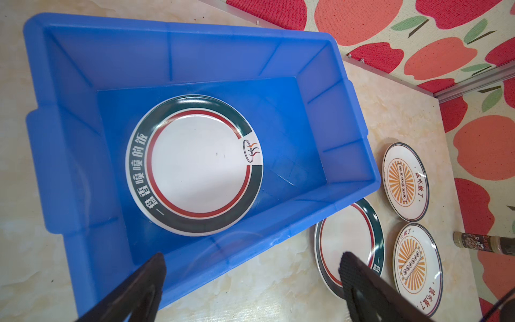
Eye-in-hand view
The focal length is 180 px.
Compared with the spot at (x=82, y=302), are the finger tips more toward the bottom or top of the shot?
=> top
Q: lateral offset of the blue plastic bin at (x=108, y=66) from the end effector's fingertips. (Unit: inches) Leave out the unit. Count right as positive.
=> -6.3
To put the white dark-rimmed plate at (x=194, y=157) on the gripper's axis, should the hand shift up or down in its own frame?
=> down
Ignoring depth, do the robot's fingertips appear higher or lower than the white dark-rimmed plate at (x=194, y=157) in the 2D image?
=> lower
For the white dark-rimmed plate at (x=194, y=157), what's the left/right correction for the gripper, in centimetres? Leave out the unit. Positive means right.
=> -8.0
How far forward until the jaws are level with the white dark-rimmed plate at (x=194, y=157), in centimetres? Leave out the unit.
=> 16.4
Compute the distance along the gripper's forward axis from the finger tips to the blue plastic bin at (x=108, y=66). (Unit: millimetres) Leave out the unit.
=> 164
